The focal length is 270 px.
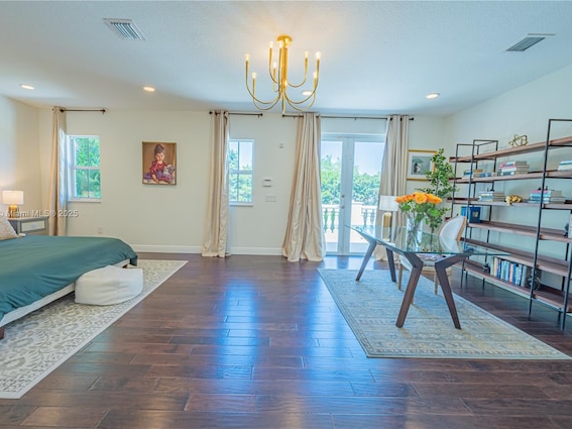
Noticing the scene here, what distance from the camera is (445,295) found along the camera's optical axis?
8.23 ft

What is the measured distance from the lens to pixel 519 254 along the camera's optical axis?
3.22 m

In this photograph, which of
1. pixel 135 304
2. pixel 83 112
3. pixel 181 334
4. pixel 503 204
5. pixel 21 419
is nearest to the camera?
pixel 21 419

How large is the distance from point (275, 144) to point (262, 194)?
95 centimetres

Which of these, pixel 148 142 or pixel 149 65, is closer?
pixel 149 65

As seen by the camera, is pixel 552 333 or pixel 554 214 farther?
pixel 554 214

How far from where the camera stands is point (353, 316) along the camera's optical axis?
2.62 metres

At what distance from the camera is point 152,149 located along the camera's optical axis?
4.85 metres

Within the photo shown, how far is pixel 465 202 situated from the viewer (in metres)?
4.26

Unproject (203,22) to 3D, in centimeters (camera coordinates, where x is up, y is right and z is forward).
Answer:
(162, -70, 222)

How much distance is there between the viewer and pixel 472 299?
3.26m

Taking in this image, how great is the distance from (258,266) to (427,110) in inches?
152

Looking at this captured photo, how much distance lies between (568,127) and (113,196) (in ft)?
21.5

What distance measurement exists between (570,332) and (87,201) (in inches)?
269

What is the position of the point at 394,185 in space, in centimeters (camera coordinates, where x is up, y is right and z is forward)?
(53, 196, 498)

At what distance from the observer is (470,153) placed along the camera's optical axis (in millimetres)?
4547

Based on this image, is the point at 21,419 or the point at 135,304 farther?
the point at 135,304

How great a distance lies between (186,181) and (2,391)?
3.87 m

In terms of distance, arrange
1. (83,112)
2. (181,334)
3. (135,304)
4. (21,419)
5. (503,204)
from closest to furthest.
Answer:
(21,419) < (181,334) < (135,304) < (503,204) < (83,112)

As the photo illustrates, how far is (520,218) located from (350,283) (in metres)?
2.28

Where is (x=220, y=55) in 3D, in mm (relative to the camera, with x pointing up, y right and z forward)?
(1667, -693, 2766)

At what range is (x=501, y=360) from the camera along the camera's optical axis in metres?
2.05

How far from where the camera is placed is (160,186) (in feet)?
16.2
